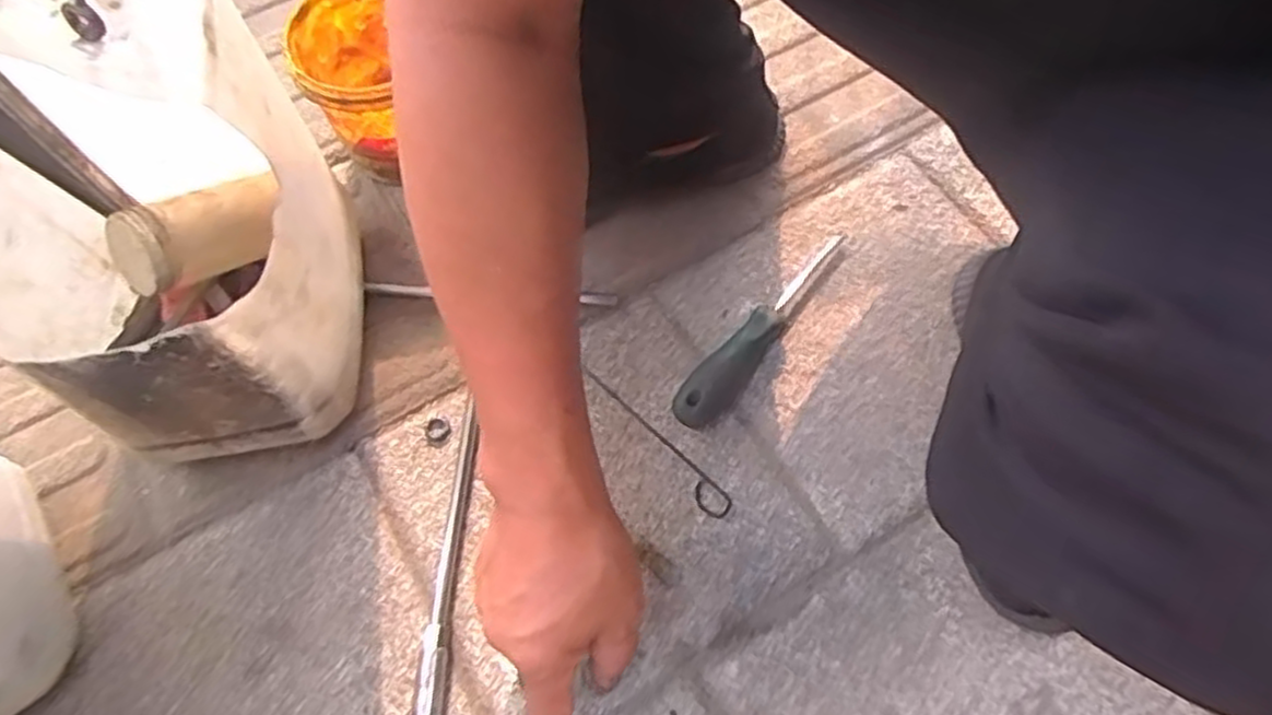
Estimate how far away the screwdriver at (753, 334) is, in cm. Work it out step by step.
Edge pixels: (846, 237), (674, 417)
Physical span across the line of sight ≈ 18.5 cm
Apparent span = √((846 - 674)² + (417 - 237)²) = 249 px
Focal length ≈ 800 px
Distance from the camera = focal length × physical span / apparent span = 800 × 18.5 / 249 = 59.4 cm
